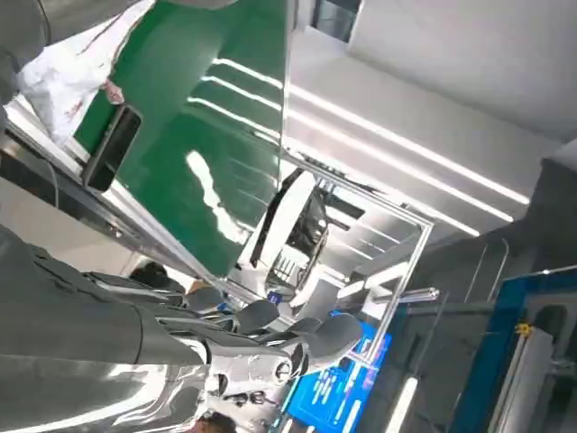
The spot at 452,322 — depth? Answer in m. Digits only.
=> 3.94
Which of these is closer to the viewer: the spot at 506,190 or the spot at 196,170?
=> spot at 196,170
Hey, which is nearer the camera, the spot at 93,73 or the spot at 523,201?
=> spot at 93,73
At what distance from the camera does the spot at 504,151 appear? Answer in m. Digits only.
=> 3.77
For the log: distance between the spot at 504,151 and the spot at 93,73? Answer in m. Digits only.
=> 4.08
